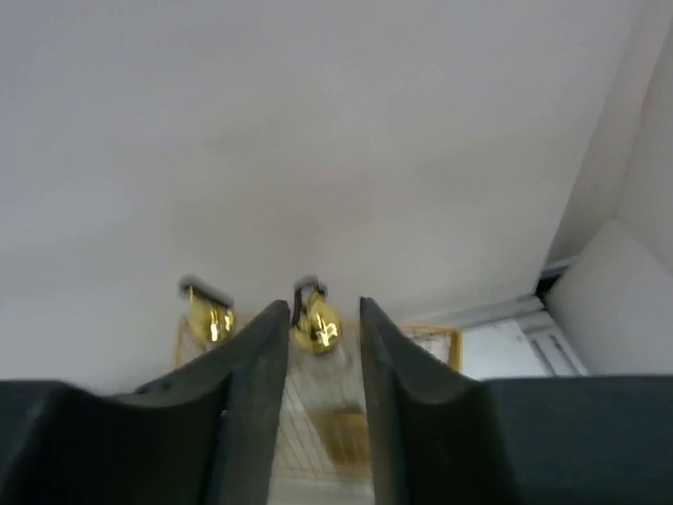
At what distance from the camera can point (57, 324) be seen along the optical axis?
49.4 cm

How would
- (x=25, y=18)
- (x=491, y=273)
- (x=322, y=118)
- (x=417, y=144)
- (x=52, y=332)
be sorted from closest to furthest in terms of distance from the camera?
(x=25, y=18)
(x=322, y=118)
(x=417, y=144)
(x=52, y=332)
(x=491, y=273)

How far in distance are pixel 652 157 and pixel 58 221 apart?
24.66 inches

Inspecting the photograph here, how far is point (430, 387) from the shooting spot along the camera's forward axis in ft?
0.239

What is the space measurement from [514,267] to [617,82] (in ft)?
0.874

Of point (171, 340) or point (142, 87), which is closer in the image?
point (142, 87)

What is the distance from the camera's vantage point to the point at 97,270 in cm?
44.6

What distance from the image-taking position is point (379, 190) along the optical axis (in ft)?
1.466

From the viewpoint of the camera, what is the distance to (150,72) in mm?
315

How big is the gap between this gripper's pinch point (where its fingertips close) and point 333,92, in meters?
0.263

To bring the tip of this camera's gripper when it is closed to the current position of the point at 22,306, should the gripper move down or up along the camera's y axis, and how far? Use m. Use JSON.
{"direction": "down", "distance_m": 0.038}

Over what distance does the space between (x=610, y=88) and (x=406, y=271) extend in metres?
0.300

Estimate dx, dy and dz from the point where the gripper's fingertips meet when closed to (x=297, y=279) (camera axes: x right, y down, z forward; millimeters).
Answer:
(-47, 10, 370)

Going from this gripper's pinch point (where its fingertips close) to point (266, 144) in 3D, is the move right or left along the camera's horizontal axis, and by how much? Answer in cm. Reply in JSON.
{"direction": "left", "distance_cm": 6.1}

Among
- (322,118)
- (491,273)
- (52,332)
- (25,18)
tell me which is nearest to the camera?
(25,18)

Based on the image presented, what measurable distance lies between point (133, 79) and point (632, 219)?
0.568 meters

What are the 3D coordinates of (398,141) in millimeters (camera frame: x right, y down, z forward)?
(58, -112, 407)

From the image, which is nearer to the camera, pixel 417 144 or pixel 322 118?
pixel 322 118

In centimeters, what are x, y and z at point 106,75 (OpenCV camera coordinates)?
(-17.5, -13.6, 31.1)

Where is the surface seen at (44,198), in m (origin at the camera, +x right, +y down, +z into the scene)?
(-0.267, -0.052, 0.373)

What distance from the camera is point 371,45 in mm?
337

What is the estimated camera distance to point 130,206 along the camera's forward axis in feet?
1.302

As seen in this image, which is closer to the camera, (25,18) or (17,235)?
(25,18)

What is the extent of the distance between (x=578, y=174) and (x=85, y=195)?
1.748ft

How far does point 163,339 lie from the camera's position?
1.803ft

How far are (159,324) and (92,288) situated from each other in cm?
9.5

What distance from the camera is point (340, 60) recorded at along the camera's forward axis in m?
0.340
